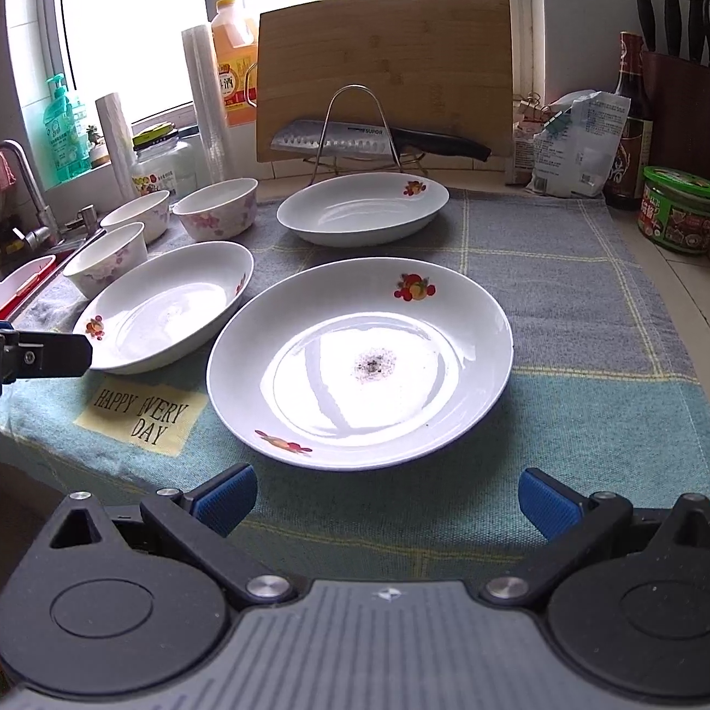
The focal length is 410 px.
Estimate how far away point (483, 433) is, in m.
0.217
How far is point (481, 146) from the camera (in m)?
0.431
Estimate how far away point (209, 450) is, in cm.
22.3
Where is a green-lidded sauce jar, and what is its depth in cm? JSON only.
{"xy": [680, 208], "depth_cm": 32.1}
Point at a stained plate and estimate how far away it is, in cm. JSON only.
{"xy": [355, 363], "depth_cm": 25.9}
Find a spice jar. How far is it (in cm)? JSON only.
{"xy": [164, 159], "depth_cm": 51.1}
